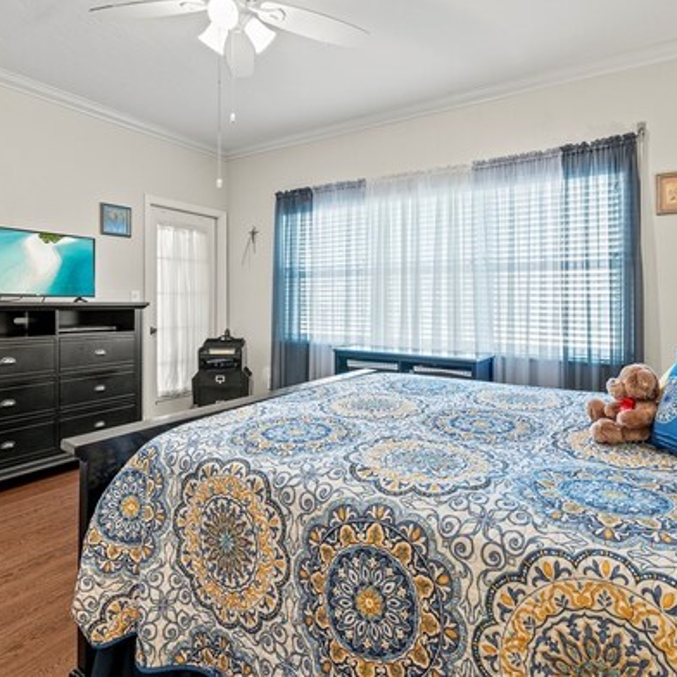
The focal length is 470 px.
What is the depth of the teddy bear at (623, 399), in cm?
144.3
